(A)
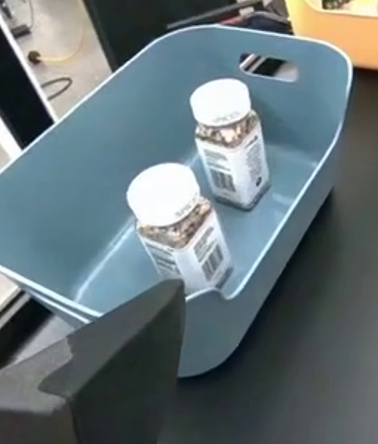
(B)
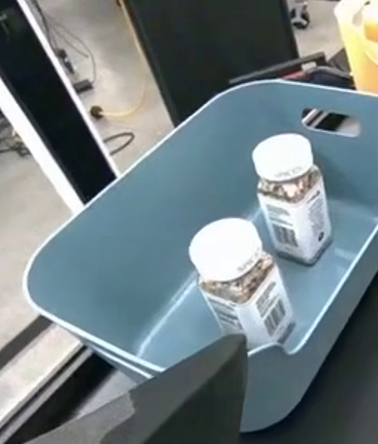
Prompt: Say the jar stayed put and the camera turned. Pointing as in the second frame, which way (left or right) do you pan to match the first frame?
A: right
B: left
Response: A

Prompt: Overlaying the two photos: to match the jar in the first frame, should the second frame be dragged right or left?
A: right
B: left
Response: B

